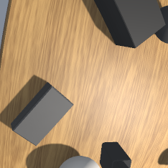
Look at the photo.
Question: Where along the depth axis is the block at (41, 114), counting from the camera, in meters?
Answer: about 0.21 m

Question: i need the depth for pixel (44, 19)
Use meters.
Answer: about 0.20 m

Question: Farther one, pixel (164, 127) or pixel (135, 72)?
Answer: pixel (164, 127)

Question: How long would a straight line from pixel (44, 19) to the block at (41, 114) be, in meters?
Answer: about 0.10 m

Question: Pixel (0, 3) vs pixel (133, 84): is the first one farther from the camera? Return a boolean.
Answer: true

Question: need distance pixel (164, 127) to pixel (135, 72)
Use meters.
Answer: about 0.13 m

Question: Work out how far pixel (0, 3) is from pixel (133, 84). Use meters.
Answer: about 0.97 m

